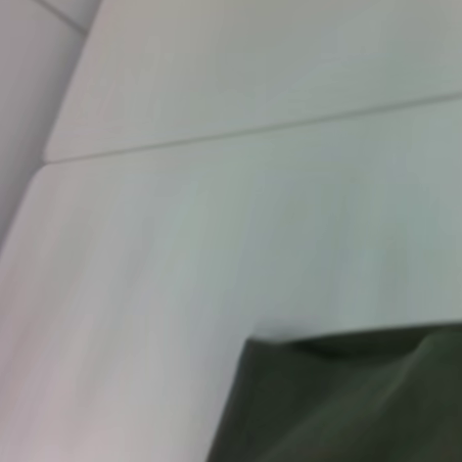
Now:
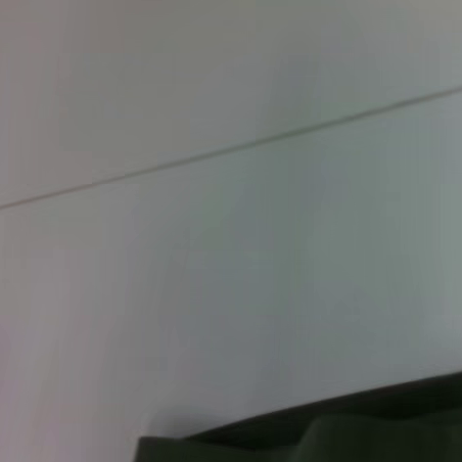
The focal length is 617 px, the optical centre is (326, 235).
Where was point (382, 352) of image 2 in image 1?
[436, 297]
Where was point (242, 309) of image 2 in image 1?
[332, 251]
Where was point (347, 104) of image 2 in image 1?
[436, 89]
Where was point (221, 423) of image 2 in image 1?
[308, 335]
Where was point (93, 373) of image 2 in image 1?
[215, 286]
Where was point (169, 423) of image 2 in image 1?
[269, 331]
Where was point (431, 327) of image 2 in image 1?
out of view
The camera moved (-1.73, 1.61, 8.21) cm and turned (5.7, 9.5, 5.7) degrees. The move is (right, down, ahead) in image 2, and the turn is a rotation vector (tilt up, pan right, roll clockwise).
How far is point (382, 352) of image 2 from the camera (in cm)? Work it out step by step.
Same point in image 1: (436, 297)
Lens distortion: small
With the camera's turn undone = (436, 297) rotated by (-5.7, -9.5, -5.7) degrees = (342, 352)
Parallax in x = 342 − 382 = -40 px
Pixels from centre = 342 − 326 = 16 px
Depth = (focal length × move right − pixels from centre × move ahead) / parallax = (617 × (-1.73) − 16 × 8.21) / (-40) = (-1067.41 − 131.36) / (-40) = -1198.77 / (-40) = 30.0 cm
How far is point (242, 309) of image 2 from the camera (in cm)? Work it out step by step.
Same point in image 1: (332, 251)
Lens distortion: small
With the camera's turn undone = (332, 251) rotated by (-5.7, -9.5, -5.7) degrees = (233, 318)
Parallax in x = 233 − 242 = -9 px, too small to triangulate
Depth ≈ 35.1 cm
